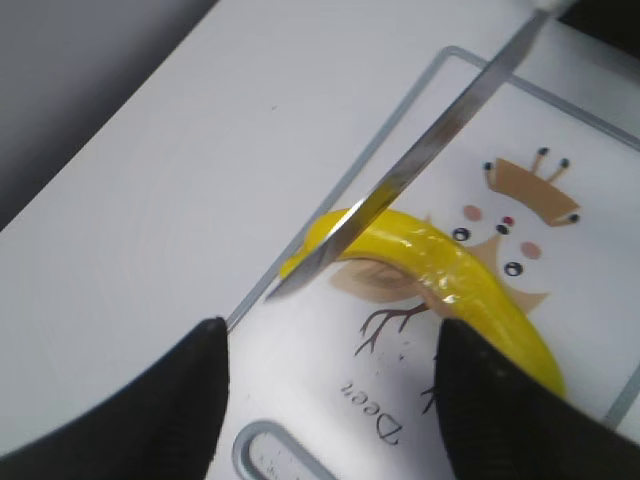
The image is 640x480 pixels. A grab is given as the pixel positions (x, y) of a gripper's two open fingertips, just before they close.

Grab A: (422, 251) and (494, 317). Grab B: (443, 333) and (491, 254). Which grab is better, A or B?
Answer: B

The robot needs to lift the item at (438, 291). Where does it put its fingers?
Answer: [[422, 327], [462, 223]]

